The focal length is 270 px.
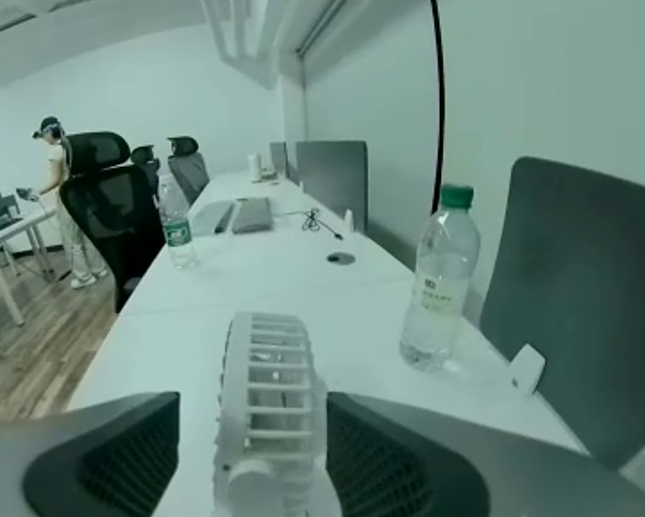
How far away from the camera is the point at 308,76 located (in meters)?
1.971

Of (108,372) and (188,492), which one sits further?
(108,372)

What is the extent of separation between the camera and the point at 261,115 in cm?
276.4

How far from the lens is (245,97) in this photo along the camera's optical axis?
2653 mm

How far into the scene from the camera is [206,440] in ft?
0.730

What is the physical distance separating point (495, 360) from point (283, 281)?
1.249 ft

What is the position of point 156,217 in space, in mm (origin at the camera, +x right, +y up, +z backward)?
(-801, 211, -1140)

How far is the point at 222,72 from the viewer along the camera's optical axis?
2495mm

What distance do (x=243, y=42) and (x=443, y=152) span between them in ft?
8.041

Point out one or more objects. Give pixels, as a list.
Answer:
- fan (268, 389)

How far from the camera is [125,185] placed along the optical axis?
97.9cm

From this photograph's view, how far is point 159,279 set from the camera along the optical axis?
1.770 feet

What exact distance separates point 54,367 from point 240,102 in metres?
2.998

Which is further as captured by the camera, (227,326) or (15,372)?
(15,372)

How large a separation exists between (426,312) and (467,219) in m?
0.106

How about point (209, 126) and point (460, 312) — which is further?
point (209, 126)

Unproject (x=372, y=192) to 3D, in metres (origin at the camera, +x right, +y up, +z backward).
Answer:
(0.240, 0.309, -1.280)

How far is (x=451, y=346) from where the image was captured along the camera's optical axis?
0.318m
